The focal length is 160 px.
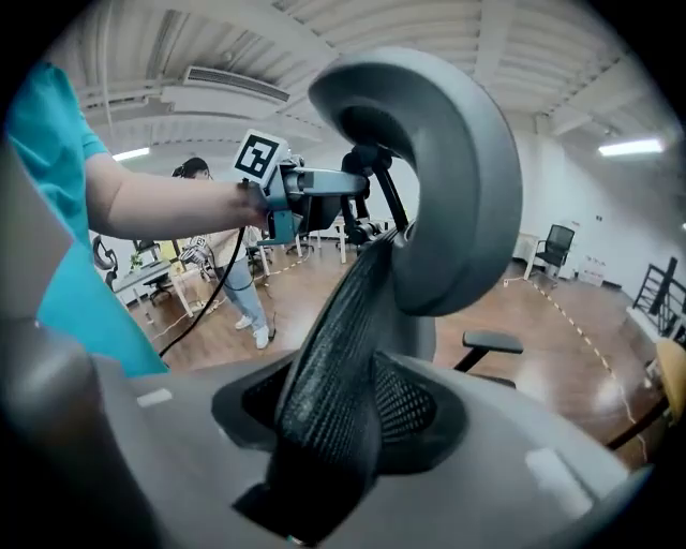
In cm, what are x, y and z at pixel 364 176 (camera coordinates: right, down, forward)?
(2.7, -11.4, 17.6)

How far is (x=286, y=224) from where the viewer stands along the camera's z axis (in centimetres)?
19.3

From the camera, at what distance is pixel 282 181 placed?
0.17 m

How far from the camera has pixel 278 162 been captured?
0.517 ft

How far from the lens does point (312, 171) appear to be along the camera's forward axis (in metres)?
0.16

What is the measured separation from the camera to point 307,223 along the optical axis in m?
0.21

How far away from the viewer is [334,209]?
8.55 inches

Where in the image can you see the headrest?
(435, 183)

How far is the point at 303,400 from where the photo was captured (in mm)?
71

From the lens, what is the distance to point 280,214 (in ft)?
0.62
